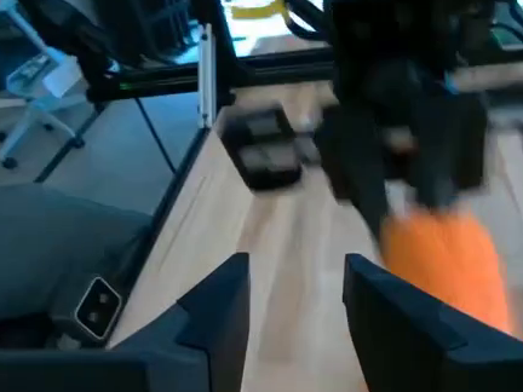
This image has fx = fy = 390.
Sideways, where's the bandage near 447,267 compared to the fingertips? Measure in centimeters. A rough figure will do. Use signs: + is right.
5
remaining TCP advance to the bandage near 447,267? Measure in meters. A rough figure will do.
0.02
